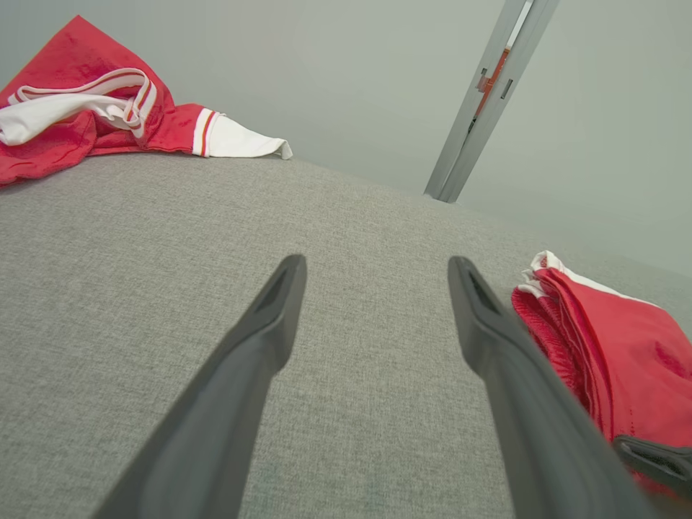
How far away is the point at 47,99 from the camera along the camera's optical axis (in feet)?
0.947

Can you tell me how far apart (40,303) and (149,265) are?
5.7cm

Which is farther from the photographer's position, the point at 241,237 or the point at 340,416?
the point at 241,237

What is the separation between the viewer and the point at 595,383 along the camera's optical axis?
19.3 cm

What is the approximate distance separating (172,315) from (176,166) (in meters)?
0.184

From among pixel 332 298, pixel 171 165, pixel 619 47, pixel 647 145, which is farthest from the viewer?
pixel 647 145

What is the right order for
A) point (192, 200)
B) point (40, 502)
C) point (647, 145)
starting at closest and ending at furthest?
1. point (40, 502)
2. point (192, 200)
3. point (647, 145)

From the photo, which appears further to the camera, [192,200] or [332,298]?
[192,200]

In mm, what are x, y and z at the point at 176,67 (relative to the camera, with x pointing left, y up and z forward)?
(310, 352, 637)

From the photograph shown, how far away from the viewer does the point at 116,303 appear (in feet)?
0.670

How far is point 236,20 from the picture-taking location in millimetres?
582

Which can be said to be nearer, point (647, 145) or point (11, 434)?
point (11, 434)

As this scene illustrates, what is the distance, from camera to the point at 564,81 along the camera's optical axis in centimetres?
58.2

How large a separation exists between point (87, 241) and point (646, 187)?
0.921 metres

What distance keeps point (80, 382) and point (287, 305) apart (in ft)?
0.481

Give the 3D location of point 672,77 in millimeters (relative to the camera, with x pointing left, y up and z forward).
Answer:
(-579, 323, 554)

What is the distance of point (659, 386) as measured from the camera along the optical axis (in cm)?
20.0

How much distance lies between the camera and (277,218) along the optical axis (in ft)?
0.984

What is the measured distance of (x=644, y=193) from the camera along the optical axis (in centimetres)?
68.3

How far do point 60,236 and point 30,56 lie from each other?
688 mm

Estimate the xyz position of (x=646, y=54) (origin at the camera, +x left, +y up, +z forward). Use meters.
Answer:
(-0.516, 0.353, 0.540)

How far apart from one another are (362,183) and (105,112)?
260mm

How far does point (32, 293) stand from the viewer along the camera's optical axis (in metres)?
0.197
